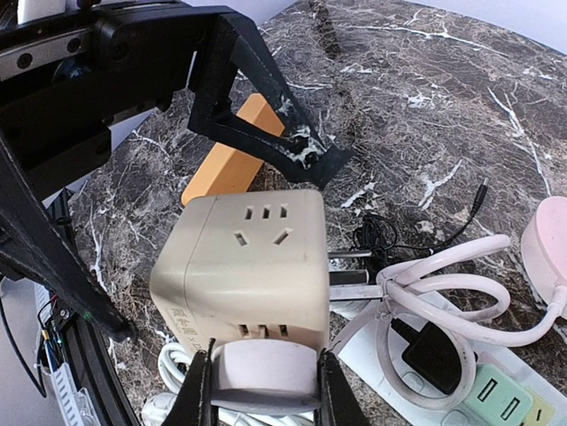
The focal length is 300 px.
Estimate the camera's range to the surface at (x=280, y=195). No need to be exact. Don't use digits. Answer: twelve centimetres
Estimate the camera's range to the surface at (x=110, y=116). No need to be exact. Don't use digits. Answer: twelve centimetres
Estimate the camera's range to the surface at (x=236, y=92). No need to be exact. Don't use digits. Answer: forty-four centimetres
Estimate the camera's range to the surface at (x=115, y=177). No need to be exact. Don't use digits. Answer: forty-six centimetres
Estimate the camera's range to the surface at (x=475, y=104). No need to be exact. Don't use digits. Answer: twenty-seven centimetres
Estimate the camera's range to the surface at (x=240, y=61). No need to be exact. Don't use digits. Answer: twelve centimetres
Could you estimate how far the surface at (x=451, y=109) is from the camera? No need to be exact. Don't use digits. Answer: twenty-eight centimetres
